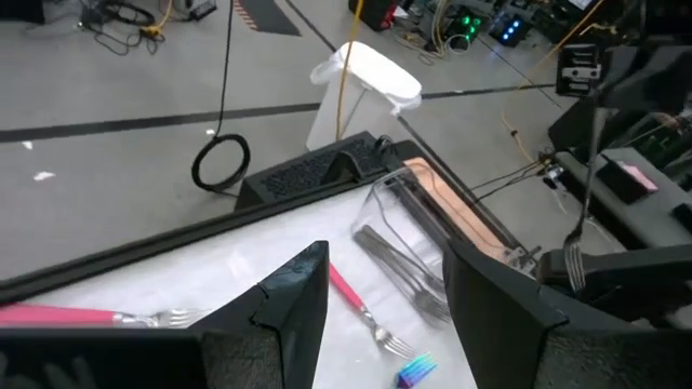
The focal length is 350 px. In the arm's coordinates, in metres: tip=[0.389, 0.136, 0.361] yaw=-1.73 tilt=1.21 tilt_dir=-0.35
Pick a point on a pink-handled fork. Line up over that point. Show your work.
Pink-handled fork: at (76, 316)
Going straight down, the gripper lands: below the image
Error right in the image: about -0.152 m
Error up in the image: about 0.110 m
Image right, in the arm's axes = (cos(yaw), sin(yaw)) = (cos(-1.73), sin(-1.73)) = (-0.159, -0.987)
Image up, in the arm's axes = (-sin(yaw), cos(yaw)) = (0.987, -0.159)
Move = error right * image right + error up * image up = -0.152 * (-0.159, -0.987) + 0.110 * (0.987, -0.159) = (0.133, 0.133) m
Target = tip + move = (0.389, 0.136) + (0.133, 0.133) = (0.522, 0.269) m
Length of the move = sqrt(0.133^2 + 0.133^2) = 0.188 m
Lined up before the move (within 0.02 m)? 0.188 >= 0.02, so no
